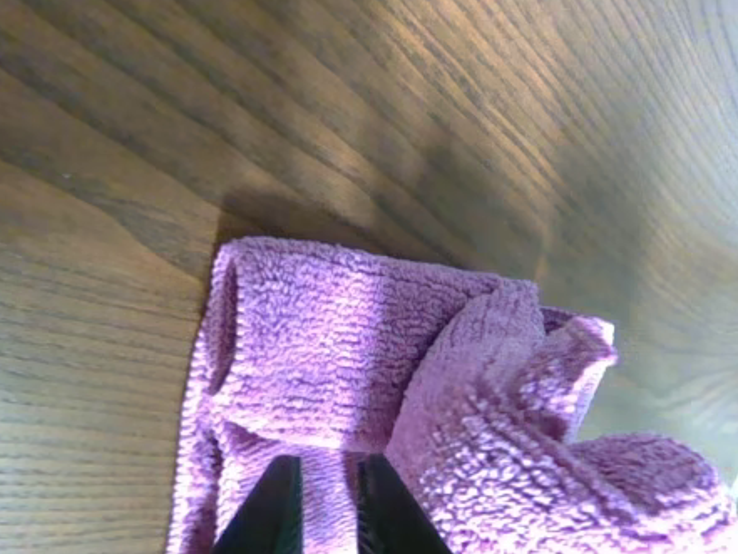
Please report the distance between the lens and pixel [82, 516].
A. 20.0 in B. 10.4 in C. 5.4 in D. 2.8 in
C
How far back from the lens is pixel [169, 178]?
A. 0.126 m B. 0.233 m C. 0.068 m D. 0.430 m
A
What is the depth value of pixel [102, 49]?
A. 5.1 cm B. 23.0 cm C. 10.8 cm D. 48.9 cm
C
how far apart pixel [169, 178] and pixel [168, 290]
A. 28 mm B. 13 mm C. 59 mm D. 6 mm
A
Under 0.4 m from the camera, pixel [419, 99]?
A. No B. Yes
B
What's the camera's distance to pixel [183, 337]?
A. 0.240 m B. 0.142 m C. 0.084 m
B
